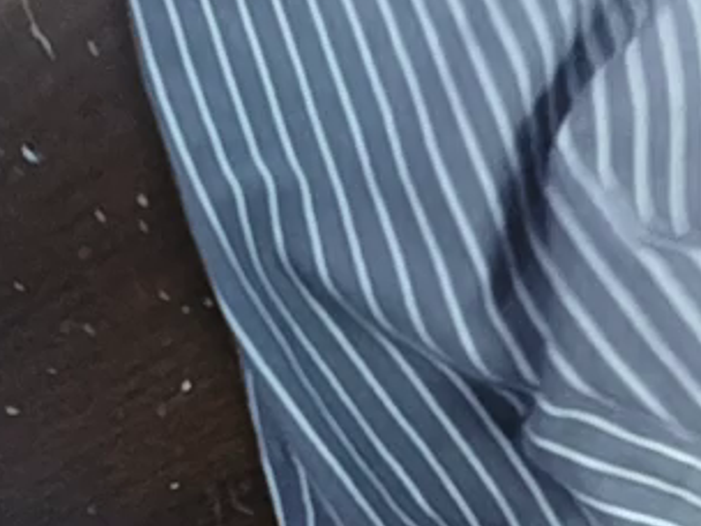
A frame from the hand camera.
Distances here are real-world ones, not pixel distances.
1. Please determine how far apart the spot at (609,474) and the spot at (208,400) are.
about 2.9 inches
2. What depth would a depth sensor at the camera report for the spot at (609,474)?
about 4.9 inches
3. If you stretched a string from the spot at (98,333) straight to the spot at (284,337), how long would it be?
about 1.5 inches
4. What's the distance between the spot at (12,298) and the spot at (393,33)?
about 3.6 inches
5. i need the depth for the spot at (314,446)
about 5.4 inches
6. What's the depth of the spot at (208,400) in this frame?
about 5.5 inches
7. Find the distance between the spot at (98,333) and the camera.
about 5.7 inches
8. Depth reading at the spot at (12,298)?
about 5.8 inches
